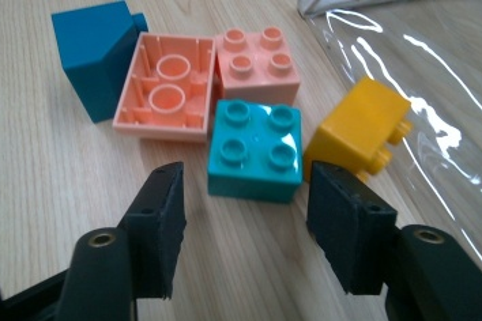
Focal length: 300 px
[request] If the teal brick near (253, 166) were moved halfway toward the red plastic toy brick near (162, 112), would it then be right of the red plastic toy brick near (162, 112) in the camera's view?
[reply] yes
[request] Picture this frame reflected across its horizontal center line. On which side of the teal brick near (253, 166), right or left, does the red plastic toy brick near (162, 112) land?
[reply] left
